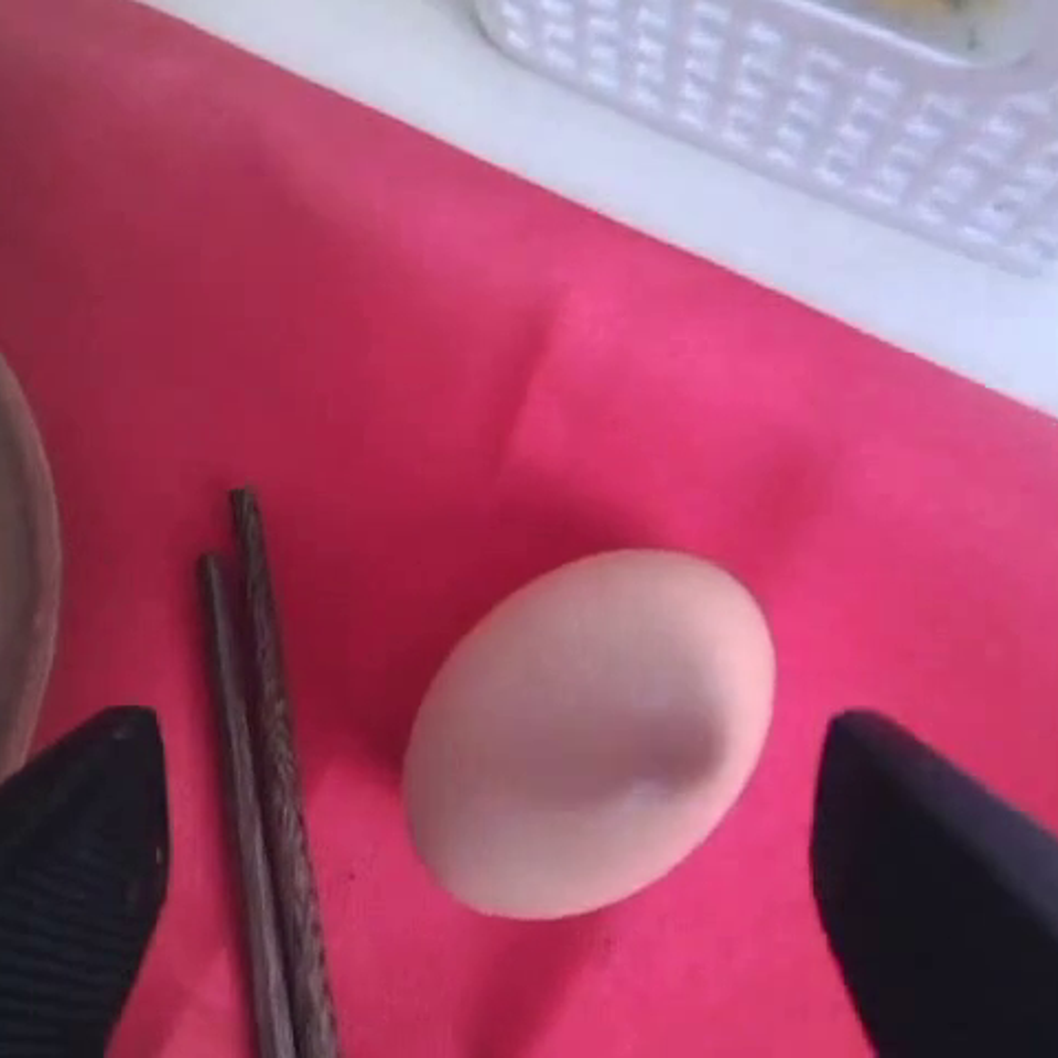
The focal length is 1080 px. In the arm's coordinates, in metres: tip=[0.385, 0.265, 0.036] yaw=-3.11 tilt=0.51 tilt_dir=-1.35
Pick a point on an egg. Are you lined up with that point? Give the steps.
Egg: pixel (591, 728)
Going straight down, the gripper lands at: (495, 755)
Error right in the image ≈ 0.012 m
Error up in the image ≈ 0.004 m
Image right, in the arm's axes = (cos(yaw), sin(yaw)) = (cos(-3.11), sin(-3.11)) = (-1.000, -0.032)
Image up, in the arm's axes = (-sin(yaw), cos(yaw)) = (0.032, -1.000)
Move = error right · image right + error up · image up = 0.012 · (-1.000, -0.032) + 0.004 · (0.032, -1.000) = (-0.012, -0.004) m
Goal = tip + move = (0.385, 0.265) + (-0.012, -0.004) = (0.373, 0.261) m
Distance to move = √((-0.012)² + (-0.004)²) = 0.013 m
Lined up (within 0.02 m)? 0.013 < 0.02, so yes
